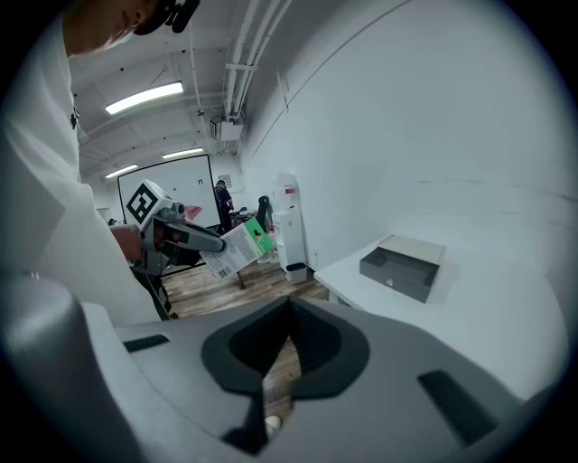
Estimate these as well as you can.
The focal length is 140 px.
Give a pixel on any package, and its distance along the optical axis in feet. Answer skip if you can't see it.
(237, 248), 0.8 ft

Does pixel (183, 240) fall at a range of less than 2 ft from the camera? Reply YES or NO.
YES

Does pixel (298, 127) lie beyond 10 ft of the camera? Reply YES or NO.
NO

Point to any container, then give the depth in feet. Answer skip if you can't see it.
(402, 267), 1.3 ft

